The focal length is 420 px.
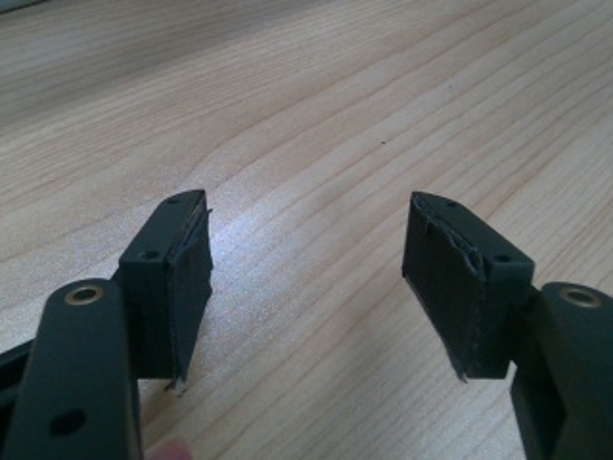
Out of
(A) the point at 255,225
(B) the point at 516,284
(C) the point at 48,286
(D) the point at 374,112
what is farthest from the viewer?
(D) the point at 374,112

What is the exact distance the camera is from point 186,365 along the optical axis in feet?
0.267

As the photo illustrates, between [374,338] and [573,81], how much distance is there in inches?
6.51

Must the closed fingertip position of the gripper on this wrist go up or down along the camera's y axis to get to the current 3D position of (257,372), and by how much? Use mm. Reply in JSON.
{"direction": "down", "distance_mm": 43}

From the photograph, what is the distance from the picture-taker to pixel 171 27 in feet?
0.492

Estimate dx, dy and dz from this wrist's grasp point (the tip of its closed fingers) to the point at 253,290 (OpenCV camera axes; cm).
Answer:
(-1.3, 2.2, 1.1)

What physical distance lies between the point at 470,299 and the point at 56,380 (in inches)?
2.71

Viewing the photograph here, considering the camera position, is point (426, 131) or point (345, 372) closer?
point (345, 372)

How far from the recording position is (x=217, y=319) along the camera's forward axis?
0.371ft

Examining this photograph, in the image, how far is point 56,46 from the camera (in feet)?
0.438

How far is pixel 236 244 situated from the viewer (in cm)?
12.3

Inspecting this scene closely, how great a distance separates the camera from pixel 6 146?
116 millimetres

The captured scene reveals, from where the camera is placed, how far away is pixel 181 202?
93mm

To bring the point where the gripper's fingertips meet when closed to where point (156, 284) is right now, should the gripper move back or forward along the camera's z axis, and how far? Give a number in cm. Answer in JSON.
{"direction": "back", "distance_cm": 3.7}

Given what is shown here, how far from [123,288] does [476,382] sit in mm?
105

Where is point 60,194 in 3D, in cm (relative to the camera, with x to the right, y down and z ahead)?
(-7.1, -1.0, 11.5)

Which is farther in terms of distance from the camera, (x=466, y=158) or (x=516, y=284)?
(x=466, y=158)

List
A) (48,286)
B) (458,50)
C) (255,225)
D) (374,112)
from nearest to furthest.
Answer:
1. (48,286)
2. (255,225)
3. (374,112)
4. (458,50)

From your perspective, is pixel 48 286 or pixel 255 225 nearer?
pixel 48 286

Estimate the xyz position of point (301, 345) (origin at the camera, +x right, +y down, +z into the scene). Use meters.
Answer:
(-0.002, 0.032, 0.116)

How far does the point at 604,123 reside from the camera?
194 mm

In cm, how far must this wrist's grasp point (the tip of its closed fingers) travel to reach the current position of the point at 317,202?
3.0

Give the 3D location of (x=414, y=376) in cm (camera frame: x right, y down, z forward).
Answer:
(3.1, 4.2, 12.2)

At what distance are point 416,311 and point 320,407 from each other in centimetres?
4.2

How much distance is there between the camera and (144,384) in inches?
3.99

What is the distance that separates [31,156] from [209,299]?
2.67 inches

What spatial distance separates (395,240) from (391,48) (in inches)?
3.48
